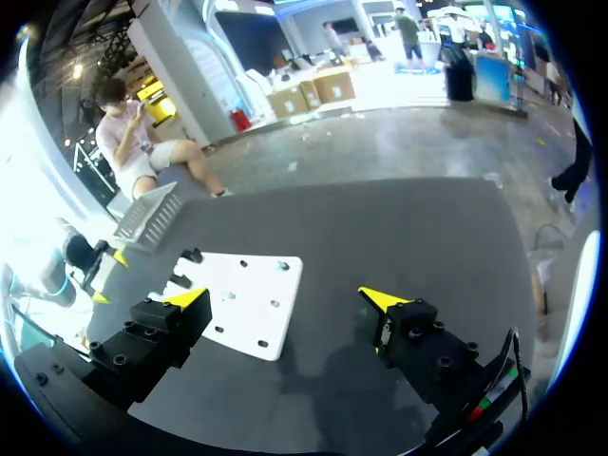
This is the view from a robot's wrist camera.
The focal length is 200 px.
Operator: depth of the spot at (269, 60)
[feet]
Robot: Estimated at 10.2 ft.
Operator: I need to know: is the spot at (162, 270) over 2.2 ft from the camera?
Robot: No.
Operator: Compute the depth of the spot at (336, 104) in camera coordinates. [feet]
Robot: Around 8.2 ft.
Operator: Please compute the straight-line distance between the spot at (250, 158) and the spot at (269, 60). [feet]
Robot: 8.5 ft or so.
